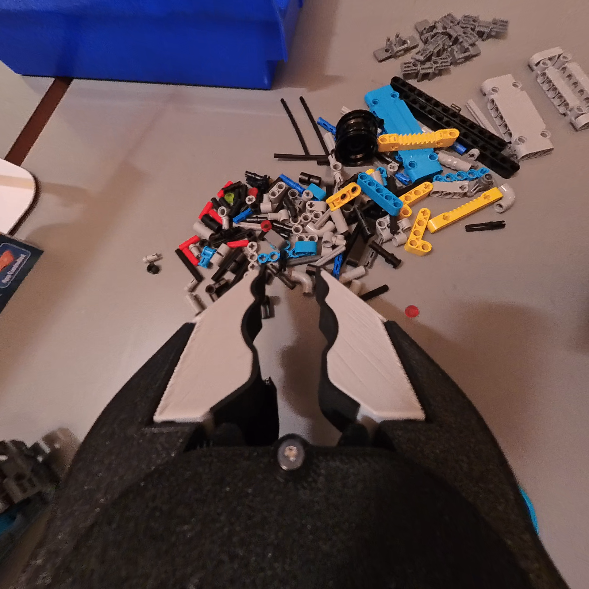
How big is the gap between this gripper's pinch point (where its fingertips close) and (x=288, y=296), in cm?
2.6

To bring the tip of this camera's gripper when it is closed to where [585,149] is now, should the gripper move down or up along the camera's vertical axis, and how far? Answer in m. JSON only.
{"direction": "up", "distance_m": 0.092}

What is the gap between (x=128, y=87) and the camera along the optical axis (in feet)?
0.767

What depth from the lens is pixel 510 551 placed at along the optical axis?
0.135 ft

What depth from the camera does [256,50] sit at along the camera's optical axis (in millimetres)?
187

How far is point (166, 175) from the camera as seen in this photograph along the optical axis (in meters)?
0.206

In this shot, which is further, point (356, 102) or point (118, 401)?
point (356, 102)

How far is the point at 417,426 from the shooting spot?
6.1cm

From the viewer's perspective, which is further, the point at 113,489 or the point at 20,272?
the point at 20,272

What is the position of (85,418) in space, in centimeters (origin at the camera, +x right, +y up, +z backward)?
(-13.9, -8.2, -16.4)

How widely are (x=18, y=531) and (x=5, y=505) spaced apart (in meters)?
0.049

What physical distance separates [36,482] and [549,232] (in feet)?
1.146

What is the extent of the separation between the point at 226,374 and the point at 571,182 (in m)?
0.261

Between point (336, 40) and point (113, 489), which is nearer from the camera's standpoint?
point (113, 489)

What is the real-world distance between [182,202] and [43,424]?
0.593 feet

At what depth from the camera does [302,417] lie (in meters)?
0.154

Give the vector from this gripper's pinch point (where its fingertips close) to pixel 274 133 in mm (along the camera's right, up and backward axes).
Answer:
(-17, 120, -55)

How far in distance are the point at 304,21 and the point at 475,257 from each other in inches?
10.64

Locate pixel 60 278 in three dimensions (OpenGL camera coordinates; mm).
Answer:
(-181, 12, -191)

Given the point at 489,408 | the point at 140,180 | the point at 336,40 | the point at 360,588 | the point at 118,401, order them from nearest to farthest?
the point at 360,588, the point at 118,401, the point at 489,408, the point at 140,180, the point at 336,40

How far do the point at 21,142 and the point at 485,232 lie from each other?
401 millimetres

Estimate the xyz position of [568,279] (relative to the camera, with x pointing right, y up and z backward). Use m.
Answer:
(0.177, 0.010, -0.160)

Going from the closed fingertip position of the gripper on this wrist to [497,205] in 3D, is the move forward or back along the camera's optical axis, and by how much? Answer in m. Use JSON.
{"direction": "forward", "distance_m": 0.021}

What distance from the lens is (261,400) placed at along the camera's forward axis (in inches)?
6.13

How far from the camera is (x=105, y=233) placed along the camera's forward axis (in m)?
0.197

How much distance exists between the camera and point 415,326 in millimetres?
161

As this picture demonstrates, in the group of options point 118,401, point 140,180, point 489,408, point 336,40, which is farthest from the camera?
point 336,40
